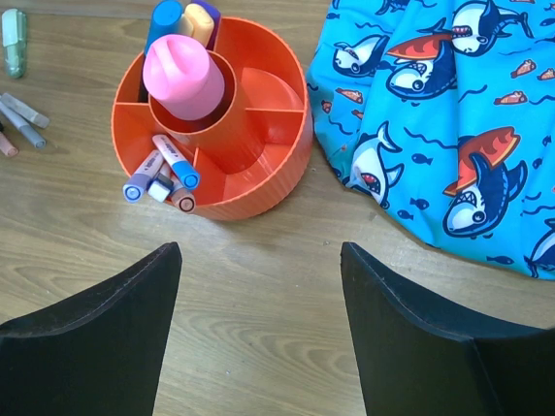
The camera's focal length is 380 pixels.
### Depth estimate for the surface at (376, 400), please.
Somewhere near 4.0 inches.

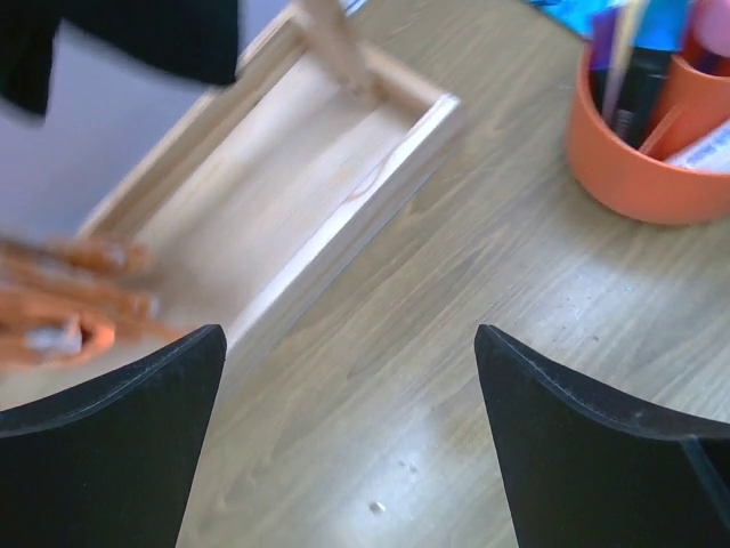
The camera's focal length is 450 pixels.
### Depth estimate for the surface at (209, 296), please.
Somewhere near 17.6 inches.

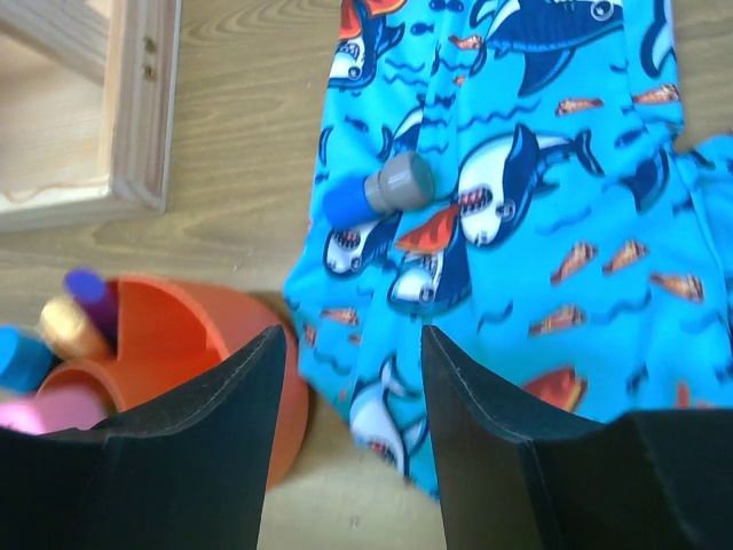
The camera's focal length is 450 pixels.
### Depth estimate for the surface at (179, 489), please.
Somewhere near 2.6 inches.

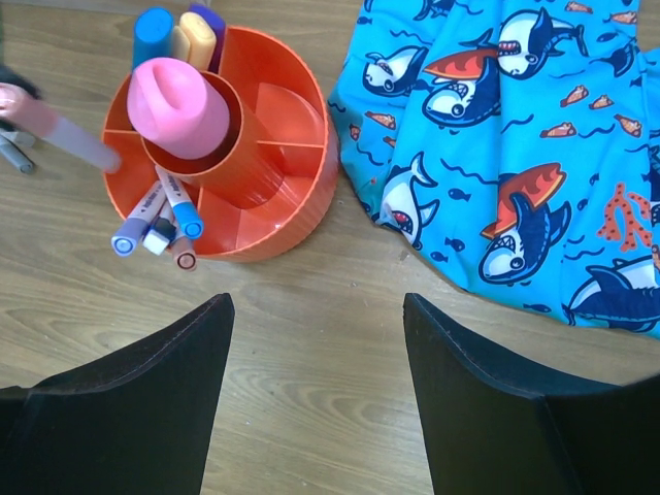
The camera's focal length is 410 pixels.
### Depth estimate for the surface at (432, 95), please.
Somewhere near 11.6 inches.

